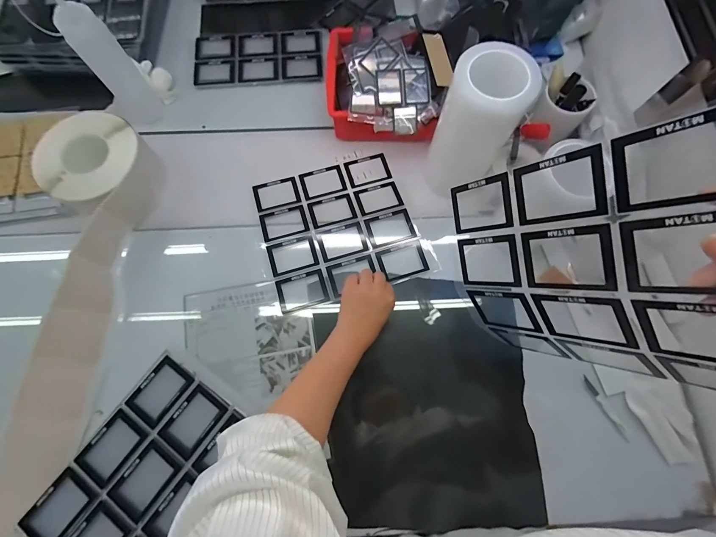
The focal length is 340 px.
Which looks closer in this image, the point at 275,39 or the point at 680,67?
the point at 680,67

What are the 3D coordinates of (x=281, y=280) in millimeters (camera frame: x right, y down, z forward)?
(-136, 22, 603)

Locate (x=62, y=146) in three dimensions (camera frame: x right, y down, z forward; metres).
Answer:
(-0.490, -0.203, 0.559)

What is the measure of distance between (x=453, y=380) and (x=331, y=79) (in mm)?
748

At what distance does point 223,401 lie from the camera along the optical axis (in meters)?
0.50

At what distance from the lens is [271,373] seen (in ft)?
1.85

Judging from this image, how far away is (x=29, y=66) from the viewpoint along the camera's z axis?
0.70 meters

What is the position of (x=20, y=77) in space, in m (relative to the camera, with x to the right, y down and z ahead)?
(-0.736, -0.417, 0.734)

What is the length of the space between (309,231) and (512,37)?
0.52 meters

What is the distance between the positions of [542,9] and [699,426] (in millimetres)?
812

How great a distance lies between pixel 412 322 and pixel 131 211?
652 millimetres

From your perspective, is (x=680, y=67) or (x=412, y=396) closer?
(x=680, y=67)

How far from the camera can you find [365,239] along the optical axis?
0.63 m

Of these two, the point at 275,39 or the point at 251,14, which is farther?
the point at 251,14

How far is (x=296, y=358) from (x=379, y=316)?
0.582 ft

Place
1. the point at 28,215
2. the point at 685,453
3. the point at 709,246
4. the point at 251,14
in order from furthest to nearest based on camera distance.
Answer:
1. the point at 251,14
2. the point at 28,215
3. the point at 685,453
4. the point at 709,246

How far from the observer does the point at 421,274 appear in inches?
24.24

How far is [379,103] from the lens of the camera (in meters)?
0.59

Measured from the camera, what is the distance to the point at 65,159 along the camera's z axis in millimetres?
562

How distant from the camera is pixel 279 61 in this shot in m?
0.73

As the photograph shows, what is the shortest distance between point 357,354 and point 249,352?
0.22m

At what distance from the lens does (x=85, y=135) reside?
0.57 m

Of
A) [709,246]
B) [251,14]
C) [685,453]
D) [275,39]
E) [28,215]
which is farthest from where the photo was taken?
[251,14]
